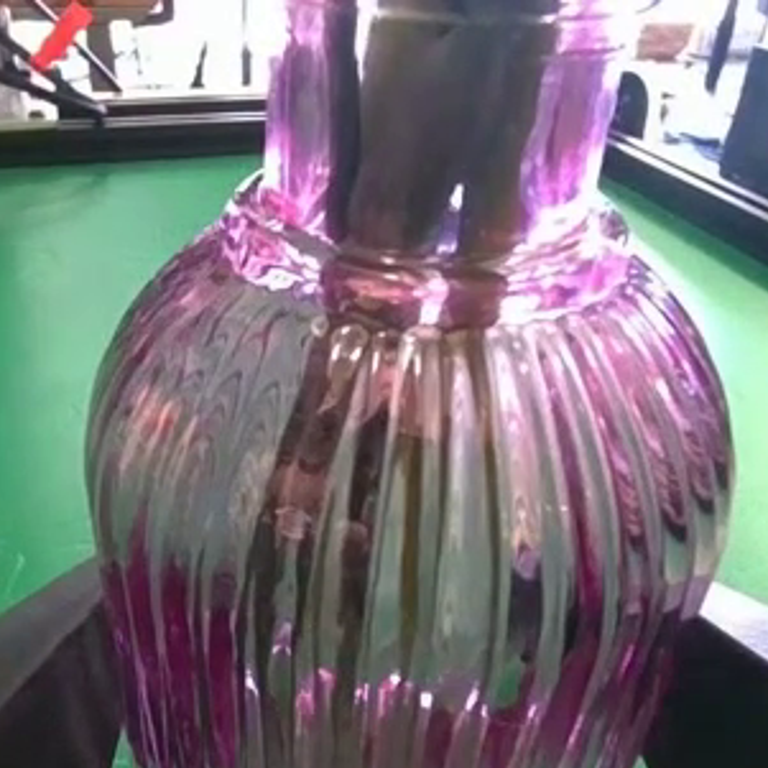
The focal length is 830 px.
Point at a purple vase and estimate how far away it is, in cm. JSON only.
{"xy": [409, 429], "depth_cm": 6.5}
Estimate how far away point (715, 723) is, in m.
0.080
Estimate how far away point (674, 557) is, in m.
0.072
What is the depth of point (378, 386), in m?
0.065
